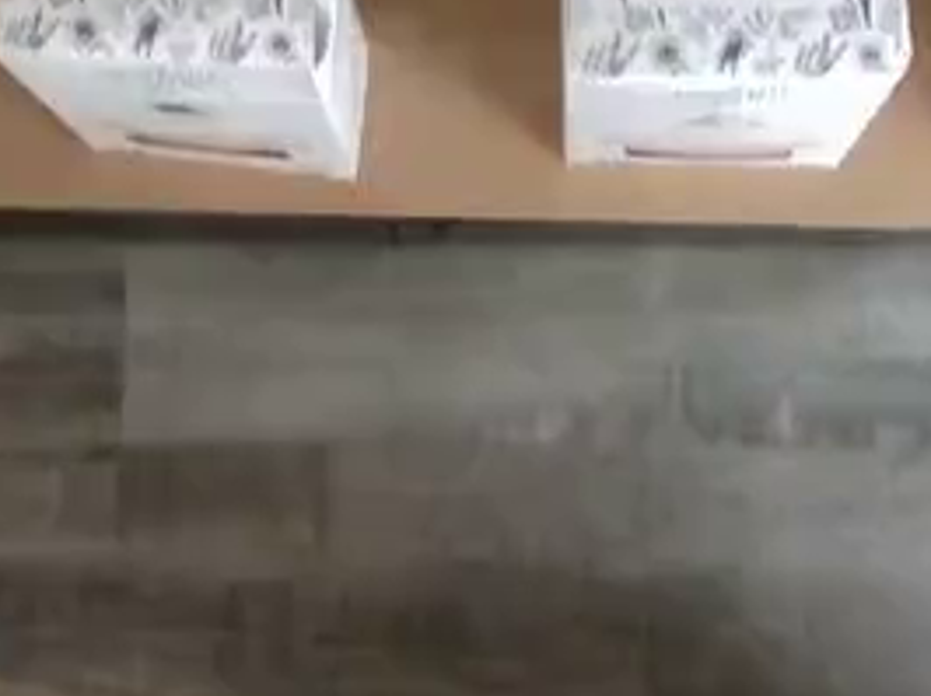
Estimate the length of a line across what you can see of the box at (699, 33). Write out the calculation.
True span ≈ 12.0 cm
Edge pixels: (565, 33), (908, 33)
Span in the image = 908 - 565 = 343 px
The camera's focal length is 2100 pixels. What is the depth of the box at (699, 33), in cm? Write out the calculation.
Distance = focal length × true span / span in the image = 2100 × 12.0 / 343 = 73.5 cm
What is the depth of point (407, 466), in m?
0.98
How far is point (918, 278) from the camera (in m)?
0.98
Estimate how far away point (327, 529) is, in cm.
97.7
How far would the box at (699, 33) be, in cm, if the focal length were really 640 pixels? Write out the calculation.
Distance = focal length × true span / span in the image = 640 × 12.0 / 343 = 22.4 cm
